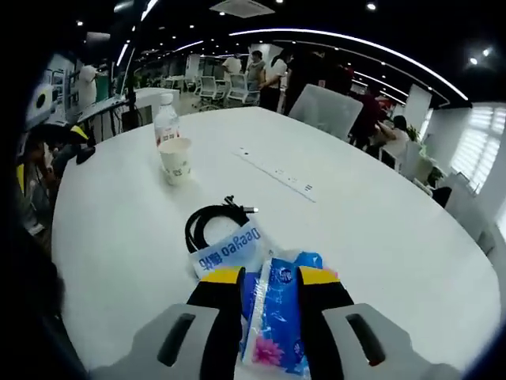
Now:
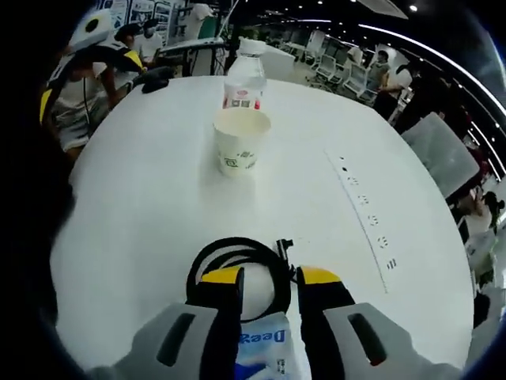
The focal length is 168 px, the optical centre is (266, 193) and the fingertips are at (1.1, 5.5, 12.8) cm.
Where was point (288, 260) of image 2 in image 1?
[236, 204]
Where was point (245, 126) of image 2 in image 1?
[178, 146]
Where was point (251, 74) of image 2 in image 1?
[170, 117]
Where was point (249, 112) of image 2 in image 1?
[176, 140]
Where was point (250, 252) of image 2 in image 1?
[213, 211]
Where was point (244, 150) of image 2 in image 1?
[183, 160]
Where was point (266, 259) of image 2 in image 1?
[225, 211]
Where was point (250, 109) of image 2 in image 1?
[175, 138]
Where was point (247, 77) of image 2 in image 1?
[168, 119]
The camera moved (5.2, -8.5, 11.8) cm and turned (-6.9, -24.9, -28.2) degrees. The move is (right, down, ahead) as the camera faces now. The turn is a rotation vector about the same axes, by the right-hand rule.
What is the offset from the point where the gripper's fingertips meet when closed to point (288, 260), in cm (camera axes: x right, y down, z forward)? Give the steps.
Same point in image 1: (236, 204)
Lens distortion: too large to triangulate
Estimated depth ~ 18.6 cm
Right of the camera ~ 2.6 cm
Down from the camera ~ 7.9 cm
From the fingertips = (right, down, depth) - fingertips = (2.6, 7.9, 18.6) - (1.1, 5.5, 12.8) = (1.5, 2.4, 5.8) cm
Between the fingers? no
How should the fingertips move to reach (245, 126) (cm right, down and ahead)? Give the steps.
Same point in image 1: (178, 146)
Lens distortion: too large to triangulate
Estimated depth ~ 20.7 cm
Right of the camera ~ -2.8 cm
Down from the camera ~ -8.8 cm
From the fingertips = (right, down, depth) - fingertips = (-2.8, -8.8, 20.7) - (1.1, 5.5, 12.8) = (-3.9, -14.3, 7.9) cm
Between the fingers? no
